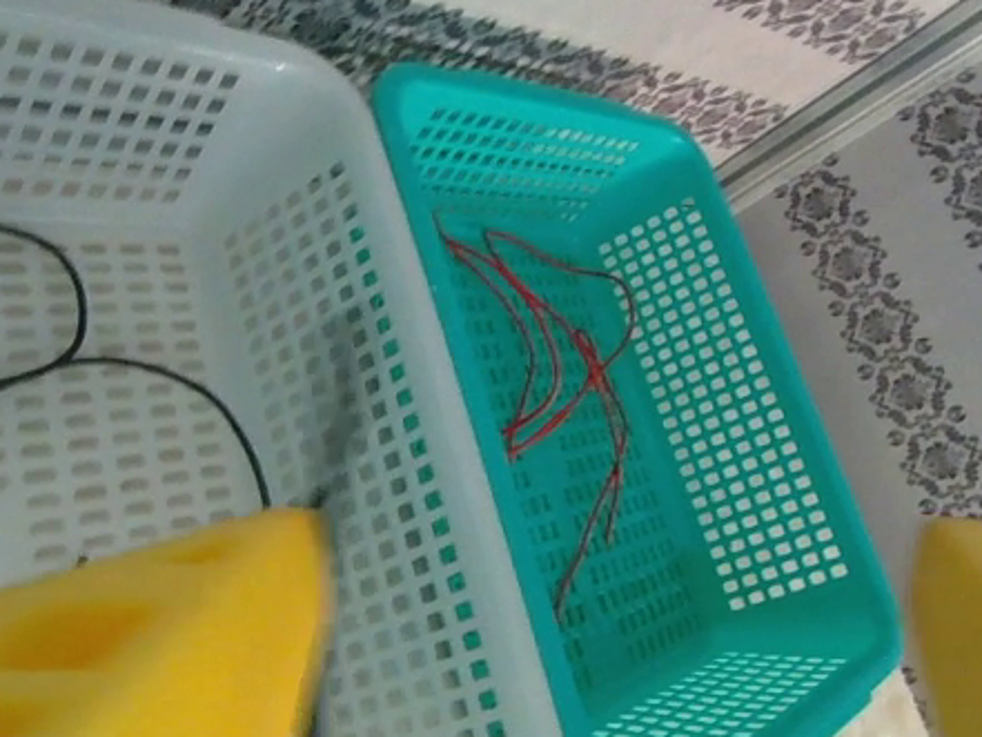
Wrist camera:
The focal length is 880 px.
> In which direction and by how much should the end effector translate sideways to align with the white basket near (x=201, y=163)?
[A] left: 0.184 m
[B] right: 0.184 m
A
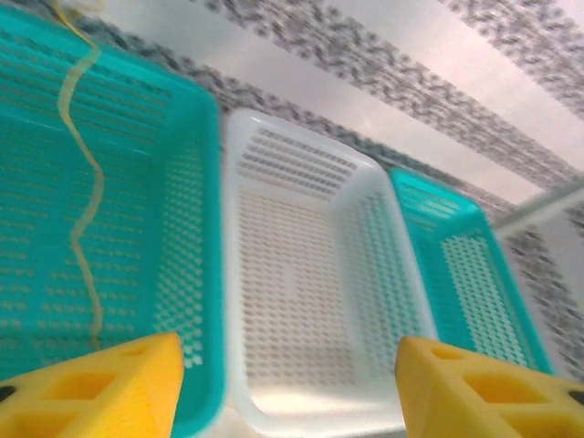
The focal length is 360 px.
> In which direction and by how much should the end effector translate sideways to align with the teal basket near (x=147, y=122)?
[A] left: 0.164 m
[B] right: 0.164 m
A
